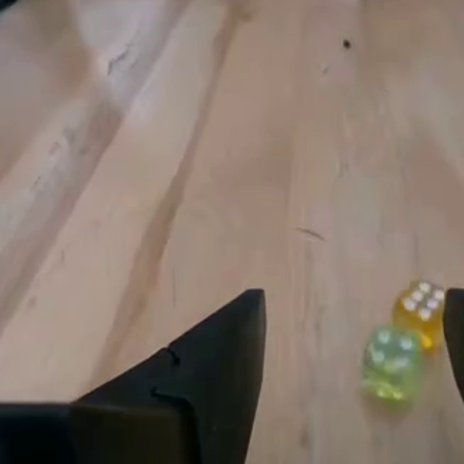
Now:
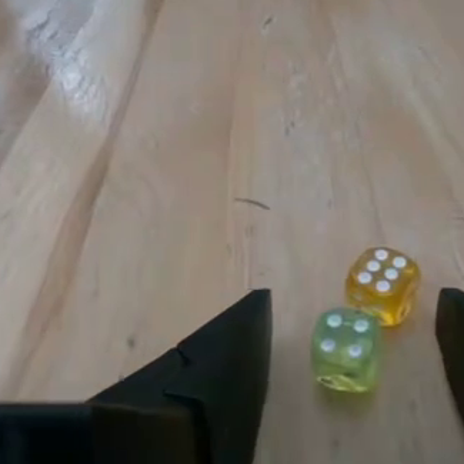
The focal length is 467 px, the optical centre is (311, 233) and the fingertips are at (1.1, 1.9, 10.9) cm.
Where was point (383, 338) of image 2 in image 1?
[420, 356]
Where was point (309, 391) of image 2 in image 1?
[356, 397]
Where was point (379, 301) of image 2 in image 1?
[421, 325]
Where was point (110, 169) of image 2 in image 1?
[185, 191]
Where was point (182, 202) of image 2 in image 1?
[248, 226]
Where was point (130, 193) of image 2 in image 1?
[203, 214]
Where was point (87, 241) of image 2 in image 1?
[167, 252]
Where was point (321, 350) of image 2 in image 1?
[370, 363]
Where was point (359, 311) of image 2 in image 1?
[403, 332]
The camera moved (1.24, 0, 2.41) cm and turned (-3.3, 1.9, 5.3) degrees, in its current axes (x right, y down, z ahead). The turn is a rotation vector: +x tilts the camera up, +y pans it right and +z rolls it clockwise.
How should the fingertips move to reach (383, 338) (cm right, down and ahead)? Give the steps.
In image 1: (420, 356)
Lens distortion: small
Without the rotation = (420, 356) rotated by (3.3, -1.9, -5.3) degrees = (412, 317)
Disparity in x = 412 − 383 = 29 px
Pixels from centre = 412 − 311 = 101 px
Depth = (focal length × move right − pixels from centre × move ahead) ÷ disparity = (467 × 1.24 − 101 × 2.41) ÷ 29 = (579.08 − 243.41) ÷ 29 = 335.67 ÷ 29 = 11.6 cm
Right of the camera = (x − centre x) × depth ÷ focal length = (383 − 311) × 11.6 ÷ 467 = 1.8 cm
Down from the camera = (y − centre y) × depth ÷ focal length = (338 − 233) × 11.6 ÷ 467 = 2.6 cm
Offset = (right, down, depth) − fingertips = (1.8, 2.6, 11.6) − (1.1, 1.9, 10.9) = (0.7, 0.7, 0.7) cm
Would the fingertips close on that exact spot? yes
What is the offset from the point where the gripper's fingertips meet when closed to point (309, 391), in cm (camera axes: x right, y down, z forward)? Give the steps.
In image 1: (356, 397)
Lens distortion: small
Without the rotation = (356, 397) rotated by (3.3, -1.9, -5.3) degrees = (353, 363)
Disparity in x = 353 − 309 = 44 px
Pixels from centre = 353 − 311 = 42 px
Depth = (focal length × move right − pixels from centre × move ahead) ÷ disparity = (467 × 1.24 − 42 × 2.41) ÷ 44 = (579.08 − 101.22) ÷ 44 = 477.86 ÷ 44 = 10.9 cm
Right of the camera = (x − centre x) × depth ÷ focal length = (309 − 311) × 10.9 ÷ 467 = 0.0 cm
Down from the camera = (y − centre y) × depth ÷ focal length = (391 − 233) × 10.9 ÷ 467 = 3.7 cm
Offset = (right, down, depth) − fingertips = (0.0, 3.7, 10.9) − (1.1, 1.9, 10.9) = (-1.1, 1.8, 0.0) cm
Would the fingertips close on that exact spot? maybe
